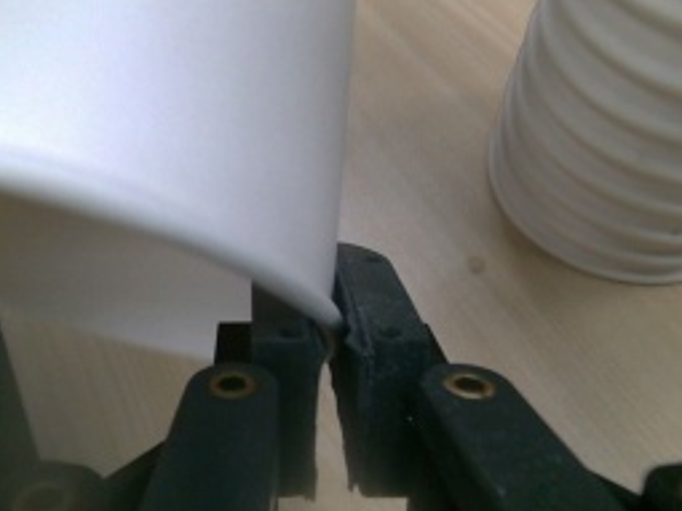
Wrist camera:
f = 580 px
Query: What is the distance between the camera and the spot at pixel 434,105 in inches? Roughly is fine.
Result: 9
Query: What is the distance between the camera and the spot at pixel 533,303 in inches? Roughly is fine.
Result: 7
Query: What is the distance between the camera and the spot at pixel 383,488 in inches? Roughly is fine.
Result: 3
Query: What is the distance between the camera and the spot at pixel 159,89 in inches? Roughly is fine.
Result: 3
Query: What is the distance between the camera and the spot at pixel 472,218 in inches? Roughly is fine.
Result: 8
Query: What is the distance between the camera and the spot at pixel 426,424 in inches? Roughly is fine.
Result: 3
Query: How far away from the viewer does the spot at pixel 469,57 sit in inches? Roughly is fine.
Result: 9
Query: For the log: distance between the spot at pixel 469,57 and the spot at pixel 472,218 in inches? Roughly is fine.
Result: 3
